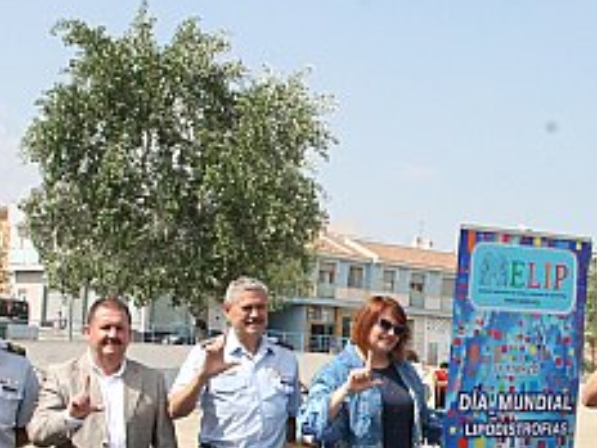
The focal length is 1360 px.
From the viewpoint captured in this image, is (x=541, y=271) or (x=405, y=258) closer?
(x=541, y=271)

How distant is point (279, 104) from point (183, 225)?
3308 millimetres

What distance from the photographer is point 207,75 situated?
97.9ft

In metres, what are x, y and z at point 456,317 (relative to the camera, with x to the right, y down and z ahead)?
(0.79, 0.47, 6.85)

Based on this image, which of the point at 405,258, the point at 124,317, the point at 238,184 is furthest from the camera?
the point at 405,258

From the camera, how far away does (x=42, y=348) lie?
1746 inches

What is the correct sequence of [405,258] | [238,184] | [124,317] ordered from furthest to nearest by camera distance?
[405,258]
[238,184]
[124,317]

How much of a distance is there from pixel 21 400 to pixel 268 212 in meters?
23.2

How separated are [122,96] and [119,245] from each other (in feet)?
10.3

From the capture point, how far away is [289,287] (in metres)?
34.8

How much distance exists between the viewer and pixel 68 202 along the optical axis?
30266mm

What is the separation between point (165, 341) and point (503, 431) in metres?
43.0

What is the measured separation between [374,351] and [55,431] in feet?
4.64

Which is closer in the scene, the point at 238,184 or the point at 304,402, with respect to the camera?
the point at 304,402

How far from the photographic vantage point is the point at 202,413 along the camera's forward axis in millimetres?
6226

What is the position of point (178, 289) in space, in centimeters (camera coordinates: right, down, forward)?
(-255, 143, 3003)

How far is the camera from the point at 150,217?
3004 centimetres

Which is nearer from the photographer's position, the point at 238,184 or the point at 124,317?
the point at 124,317

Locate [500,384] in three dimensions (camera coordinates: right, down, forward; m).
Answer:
(1.02, 0.81, 6.83)

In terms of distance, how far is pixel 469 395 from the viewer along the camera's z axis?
676 cm

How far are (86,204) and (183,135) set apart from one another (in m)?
2.57

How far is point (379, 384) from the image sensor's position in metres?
6.16

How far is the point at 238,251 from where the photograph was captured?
2956cm
